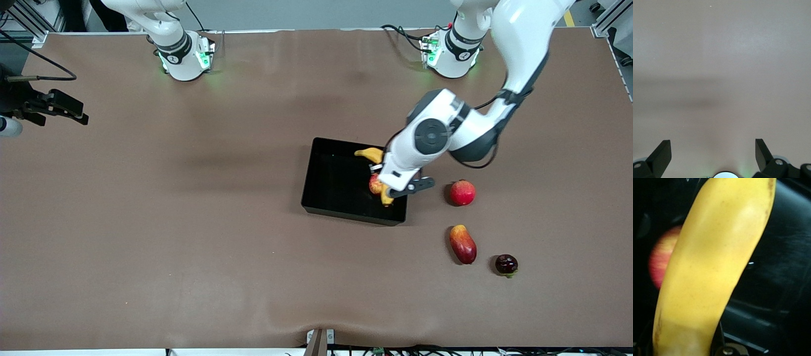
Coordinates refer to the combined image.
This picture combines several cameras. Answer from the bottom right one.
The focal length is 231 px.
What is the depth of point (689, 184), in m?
0.26
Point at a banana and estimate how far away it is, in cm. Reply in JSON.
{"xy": [714, 259], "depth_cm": 11.1}
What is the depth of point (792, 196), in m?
0.26
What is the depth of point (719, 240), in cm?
10.8
